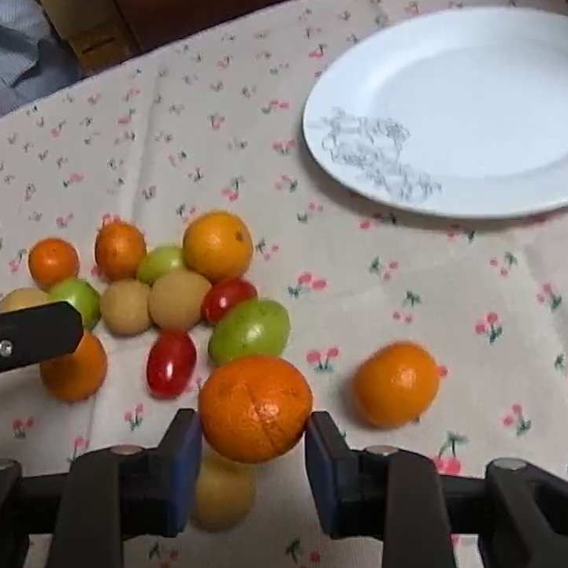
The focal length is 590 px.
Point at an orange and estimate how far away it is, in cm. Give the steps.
Pixel: (255, 402)
Edges: (245, 356), (267, 460)
Apparent size = √((267 - 245)² + (460 - 356)²) = 106 px
Actual size ≈ 2.8 cm
Depth = focal length × actual size / apparent size = 590 × 2.8 / 106 = 15.6 cm
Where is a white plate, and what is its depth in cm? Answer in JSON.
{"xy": [461, 113], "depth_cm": 30.3}
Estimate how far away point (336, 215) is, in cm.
29.0
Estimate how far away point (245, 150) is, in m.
0.354
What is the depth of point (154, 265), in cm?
28.4
